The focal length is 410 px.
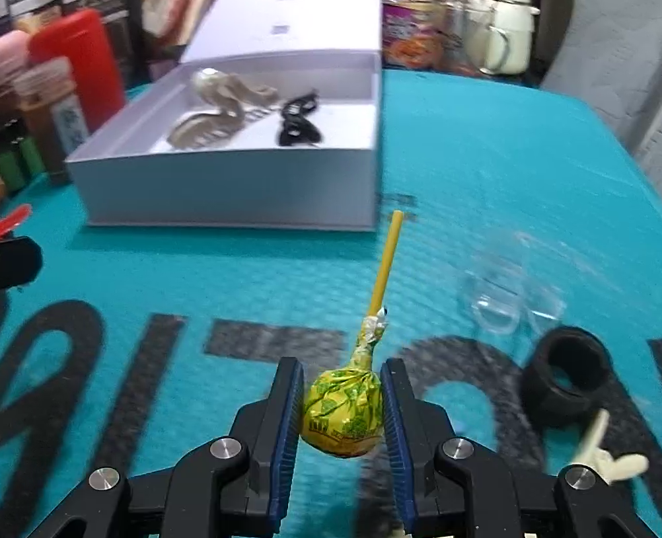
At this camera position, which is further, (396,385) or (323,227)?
(323,227)

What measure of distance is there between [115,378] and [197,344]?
0.161 feet

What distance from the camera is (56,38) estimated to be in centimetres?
32.4

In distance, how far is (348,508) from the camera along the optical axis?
14.0cm

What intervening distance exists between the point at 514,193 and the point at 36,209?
421 mm

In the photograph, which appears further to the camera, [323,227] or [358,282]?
[323,227]

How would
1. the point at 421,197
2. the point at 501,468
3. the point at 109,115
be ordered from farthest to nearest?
the point at 109,115, the point at 421,197, the point at 501,468

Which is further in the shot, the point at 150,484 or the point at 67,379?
the point at 67,379

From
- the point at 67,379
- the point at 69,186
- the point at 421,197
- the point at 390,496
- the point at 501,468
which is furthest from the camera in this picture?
the point at 69,186

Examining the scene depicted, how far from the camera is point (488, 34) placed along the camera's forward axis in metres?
0.44

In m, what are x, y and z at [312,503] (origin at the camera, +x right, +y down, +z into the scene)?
(-0.008, 0.092, 0.142)

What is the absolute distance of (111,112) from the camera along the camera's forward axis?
418 mm

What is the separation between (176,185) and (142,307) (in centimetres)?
8.3

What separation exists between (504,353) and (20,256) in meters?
0.22

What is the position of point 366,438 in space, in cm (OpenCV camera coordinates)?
(1.0, 4.7, 10.7)

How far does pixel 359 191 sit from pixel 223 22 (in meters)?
0.35

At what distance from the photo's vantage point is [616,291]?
0.21 meters

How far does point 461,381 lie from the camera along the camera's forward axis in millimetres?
178

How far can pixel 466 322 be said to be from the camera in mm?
203

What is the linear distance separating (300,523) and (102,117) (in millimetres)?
472

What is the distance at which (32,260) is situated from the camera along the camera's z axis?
0.13 meters

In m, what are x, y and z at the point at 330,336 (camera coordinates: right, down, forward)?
(0.000, 0.033, 0.201)

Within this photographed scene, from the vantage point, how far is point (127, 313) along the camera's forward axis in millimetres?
216
